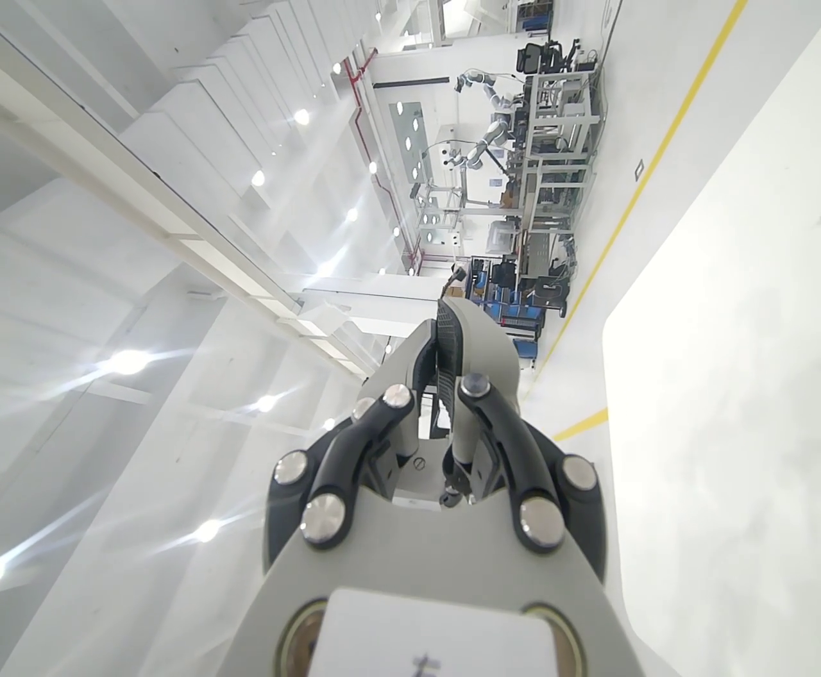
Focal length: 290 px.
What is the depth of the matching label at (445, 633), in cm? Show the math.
Actual span ≈ 3.7 cm
Opposite edges: (319, 633), (552, 633)
Span in the image = 552 - 319 = 233 px
Depth = focal length · actual span / span in the image = 290 · 3.7 / 233 = 4.6 cm
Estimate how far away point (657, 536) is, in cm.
43.1
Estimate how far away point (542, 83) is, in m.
3.863
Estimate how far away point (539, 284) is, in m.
4.105
